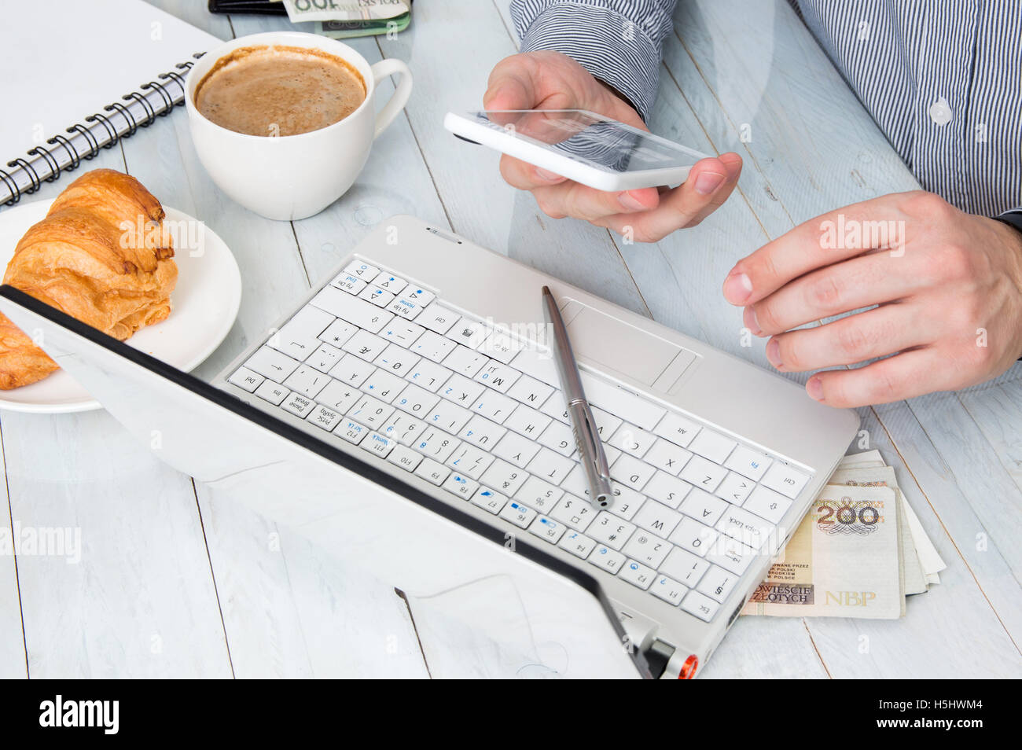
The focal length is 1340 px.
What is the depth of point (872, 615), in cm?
54.1
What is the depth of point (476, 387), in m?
0.59
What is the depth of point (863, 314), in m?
0.56
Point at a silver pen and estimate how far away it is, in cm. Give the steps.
Location: (578, 406)
Opposite edges: (545, 286), (606, 507)
Size in pixels = sqrt((606 - 545)^2 + (507 - 286)^2) = 229 px
Physical size ≈ 9.7 cm
Distance = focal length * physical size / size in pixels = 1340 * 9.7 / 229 = 56.8 cm
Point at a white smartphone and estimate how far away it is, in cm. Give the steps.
Location: (579, 146)
Opposite edges: (443, 118), (689, 169)
Size in pixels = sqrt((689 - 443)^2 + (169 - 118)^2) = 251 px
Physical size ≈ 10.5 cm
Distance = focal length * physical size / size in pixels = 1340 * 10.5 / 251 = 56.1 cm
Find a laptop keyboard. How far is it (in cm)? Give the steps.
Location: (522, 436)
Opposite edges: (281, 330), (772, 551)
Size in pixels = sqrt((772 - 281)^2 + (551 - 330)^2) = 538 px
Physical size ≈ 22.8 cm
Distance = focal length * physical size / size in pixels = 1340 * 22.8 / 538 = 56.8 cm
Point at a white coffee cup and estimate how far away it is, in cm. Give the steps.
Location: (299, 154)
Opposite edges: (210, 173), (409, 91)
Size in pixels = sqrt((409 - 210)^2 + (173 - 91)^2) = 215 px
Physical size ≈ 10.7 cm
Distance = focal length * physical size / size in pixels = 1340 * 10.7 / 215 = 66.7 cm
